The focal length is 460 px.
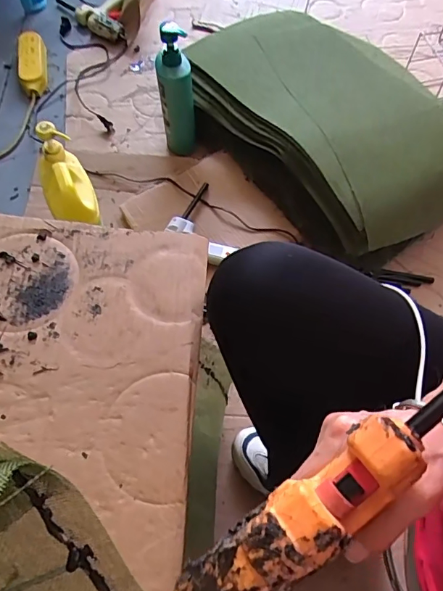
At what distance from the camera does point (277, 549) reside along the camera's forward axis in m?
0.21

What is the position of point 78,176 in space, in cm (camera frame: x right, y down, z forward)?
(-23.0, -19.0, 76.8)

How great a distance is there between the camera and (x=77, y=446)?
0.42m

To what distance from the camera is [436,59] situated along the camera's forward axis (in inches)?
44.09

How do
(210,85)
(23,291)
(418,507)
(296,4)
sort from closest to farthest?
1. (418,507)
2. (23,291)
3. (210,85)
4. (296,4)

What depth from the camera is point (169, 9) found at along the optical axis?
1276 millimetres

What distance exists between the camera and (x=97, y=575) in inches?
9.52

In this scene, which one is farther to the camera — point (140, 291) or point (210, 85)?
point (210, 85)

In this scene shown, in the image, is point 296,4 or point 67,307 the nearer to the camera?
point 67,307

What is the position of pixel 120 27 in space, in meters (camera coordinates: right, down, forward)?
(-0.249, -0.662, 1.208)

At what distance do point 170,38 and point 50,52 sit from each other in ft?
1.70

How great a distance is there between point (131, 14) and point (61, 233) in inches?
35.93

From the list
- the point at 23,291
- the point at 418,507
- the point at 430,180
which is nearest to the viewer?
the point at 418,507

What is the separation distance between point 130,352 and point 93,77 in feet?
3.07

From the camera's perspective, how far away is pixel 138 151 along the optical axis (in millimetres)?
1046

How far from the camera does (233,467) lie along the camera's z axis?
717 mm

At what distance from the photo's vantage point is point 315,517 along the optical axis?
0.21m

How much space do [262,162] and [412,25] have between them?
28.98 inches

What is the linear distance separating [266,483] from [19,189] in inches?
30.48

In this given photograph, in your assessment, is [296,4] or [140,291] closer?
[140,291]

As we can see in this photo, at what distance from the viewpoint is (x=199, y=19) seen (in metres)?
1.27

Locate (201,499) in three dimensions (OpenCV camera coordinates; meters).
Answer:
(-0.025, 0.258, 0.565)

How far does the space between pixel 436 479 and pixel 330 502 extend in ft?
0.24
